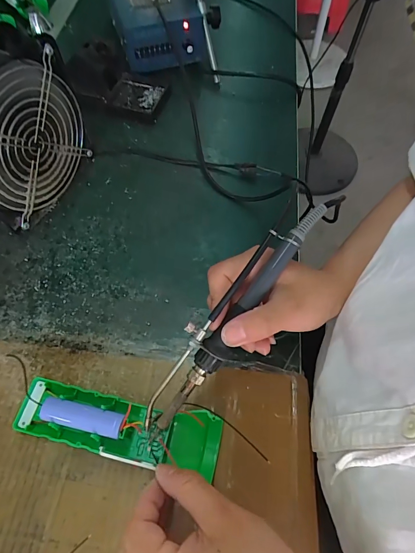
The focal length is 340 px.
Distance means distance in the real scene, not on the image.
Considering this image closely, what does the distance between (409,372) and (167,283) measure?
0.745ft

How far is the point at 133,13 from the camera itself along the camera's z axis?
1.278 feet

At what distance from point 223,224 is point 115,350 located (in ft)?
0.587

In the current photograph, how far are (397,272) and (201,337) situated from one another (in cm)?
13.6

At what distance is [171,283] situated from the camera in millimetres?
351

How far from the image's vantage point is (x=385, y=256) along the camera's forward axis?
23.0 cm

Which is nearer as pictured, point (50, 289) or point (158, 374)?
point (158, 374)

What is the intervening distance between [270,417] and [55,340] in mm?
205

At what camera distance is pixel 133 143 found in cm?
41.6

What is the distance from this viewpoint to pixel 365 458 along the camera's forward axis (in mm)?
203

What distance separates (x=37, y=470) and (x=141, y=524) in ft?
0.380

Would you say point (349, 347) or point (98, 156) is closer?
point (349, 347)

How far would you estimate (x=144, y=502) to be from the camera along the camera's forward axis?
213 millimetres

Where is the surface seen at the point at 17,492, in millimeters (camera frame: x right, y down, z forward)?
(-144, 163, 258)

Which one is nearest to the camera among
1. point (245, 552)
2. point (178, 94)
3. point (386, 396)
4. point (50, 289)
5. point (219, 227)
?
point (245, 552)

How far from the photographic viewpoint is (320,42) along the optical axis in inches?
42.68

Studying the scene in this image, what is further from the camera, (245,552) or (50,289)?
(50,289)

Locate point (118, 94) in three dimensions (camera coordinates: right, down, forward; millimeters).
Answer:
(-111, -228, 428)

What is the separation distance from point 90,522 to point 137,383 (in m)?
0.102

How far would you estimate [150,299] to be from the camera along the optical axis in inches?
13.42

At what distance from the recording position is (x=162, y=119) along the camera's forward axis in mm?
420

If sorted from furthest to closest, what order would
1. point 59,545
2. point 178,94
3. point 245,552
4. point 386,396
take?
1. point 178,94
2. point 59,545
3. point 386,396
4. point 245,552

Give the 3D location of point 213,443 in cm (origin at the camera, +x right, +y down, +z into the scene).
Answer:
(0.4, 12.8, 26.1)
